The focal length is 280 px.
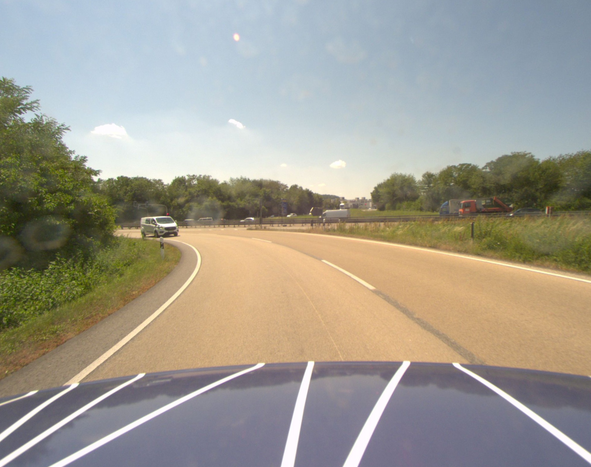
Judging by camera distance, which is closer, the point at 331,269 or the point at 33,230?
the point at 331,269

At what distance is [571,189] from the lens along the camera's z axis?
190 feet

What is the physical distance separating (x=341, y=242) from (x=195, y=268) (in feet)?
25.4

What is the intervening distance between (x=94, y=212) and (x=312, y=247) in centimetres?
941

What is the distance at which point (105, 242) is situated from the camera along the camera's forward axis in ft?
49.3

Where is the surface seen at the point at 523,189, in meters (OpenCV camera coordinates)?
(52.64, -10.09, 61.38)

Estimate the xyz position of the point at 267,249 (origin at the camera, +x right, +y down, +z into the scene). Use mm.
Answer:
(-1344, 774, 14430)

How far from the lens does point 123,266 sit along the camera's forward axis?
10.2 meters

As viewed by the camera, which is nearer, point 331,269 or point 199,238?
point 331,269

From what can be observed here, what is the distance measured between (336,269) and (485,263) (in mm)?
4263

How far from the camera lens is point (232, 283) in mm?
7789

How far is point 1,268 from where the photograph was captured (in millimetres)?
7958

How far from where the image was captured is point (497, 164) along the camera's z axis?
228ft

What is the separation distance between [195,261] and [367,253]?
7192 mm

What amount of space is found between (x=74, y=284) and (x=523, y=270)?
37.4ft

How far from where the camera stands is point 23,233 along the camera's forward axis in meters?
9.08

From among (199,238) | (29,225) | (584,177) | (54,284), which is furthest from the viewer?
(584,177)

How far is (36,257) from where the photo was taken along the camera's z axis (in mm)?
9713

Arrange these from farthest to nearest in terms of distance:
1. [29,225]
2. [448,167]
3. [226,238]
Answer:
[448,167] > [226,238] > [29,225]

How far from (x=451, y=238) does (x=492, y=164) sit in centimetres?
7655

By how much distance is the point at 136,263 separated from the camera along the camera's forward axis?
1305cm

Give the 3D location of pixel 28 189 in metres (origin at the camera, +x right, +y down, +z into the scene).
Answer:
(-7.38, -1.23, 8.27)
